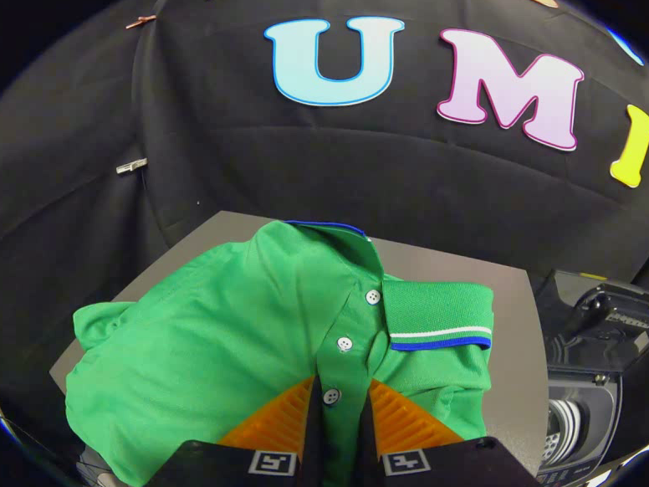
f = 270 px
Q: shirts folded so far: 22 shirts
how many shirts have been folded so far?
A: 22 shirts
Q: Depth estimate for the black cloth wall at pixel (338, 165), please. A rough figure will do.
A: Approximately 746 millimeters
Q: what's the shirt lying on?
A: the shirt is lying on a grey table.
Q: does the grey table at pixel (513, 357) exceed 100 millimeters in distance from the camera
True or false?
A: True
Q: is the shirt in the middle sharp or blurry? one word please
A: sharp
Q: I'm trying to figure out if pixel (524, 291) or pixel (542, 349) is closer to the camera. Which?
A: Pixel (542, 349)
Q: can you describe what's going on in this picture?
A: a gripper with orange fingers is positioned over a crumpled green collared shirt, with black cloth and colorful cut-out letters behind it.
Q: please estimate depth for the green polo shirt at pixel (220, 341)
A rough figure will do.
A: Approximately 154 millimeters
